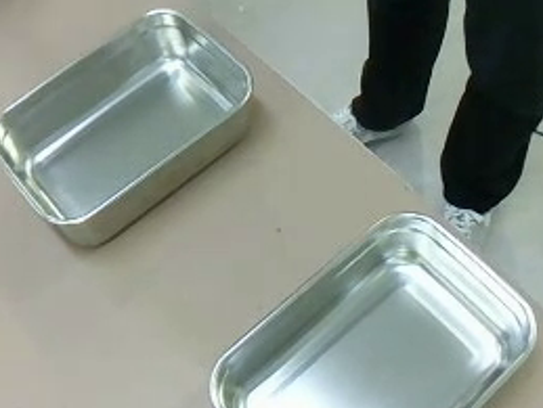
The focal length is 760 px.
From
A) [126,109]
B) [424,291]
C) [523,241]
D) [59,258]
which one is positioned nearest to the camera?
[424,291]

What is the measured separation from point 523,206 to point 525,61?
1.765 feet

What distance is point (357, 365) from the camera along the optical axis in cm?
47.9

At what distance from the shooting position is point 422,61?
55.24 inches

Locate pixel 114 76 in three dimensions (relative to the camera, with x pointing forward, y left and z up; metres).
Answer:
(0.601, 0.127, 0.104)

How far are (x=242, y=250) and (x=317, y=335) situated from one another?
0.099m

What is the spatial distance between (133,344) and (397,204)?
0.710 feet

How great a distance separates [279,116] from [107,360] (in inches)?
9.21

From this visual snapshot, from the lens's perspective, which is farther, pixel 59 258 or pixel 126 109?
pixel 126 109

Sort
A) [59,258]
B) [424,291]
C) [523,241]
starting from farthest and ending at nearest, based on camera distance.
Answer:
[523,241] > [59,258] > [424,291]

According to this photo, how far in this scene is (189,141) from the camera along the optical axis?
1.922 feet

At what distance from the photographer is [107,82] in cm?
60.0

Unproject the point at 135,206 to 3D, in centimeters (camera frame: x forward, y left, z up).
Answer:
(54.3, 9.8, -0.1)

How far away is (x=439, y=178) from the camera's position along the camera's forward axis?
5.171 ft

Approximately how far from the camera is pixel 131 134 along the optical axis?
0.599m

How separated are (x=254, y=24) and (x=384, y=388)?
1525 millimetres

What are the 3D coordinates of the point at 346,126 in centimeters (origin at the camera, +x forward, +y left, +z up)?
(162.9, -16.3, 16.8)

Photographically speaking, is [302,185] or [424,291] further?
[302,185]

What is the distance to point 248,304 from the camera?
0.525 meters

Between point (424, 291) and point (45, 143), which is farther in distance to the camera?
point (45, 143)

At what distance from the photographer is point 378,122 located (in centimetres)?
155.7

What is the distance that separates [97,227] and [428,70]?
3.435 feet

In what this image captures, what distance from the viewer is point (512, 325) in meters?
0.453
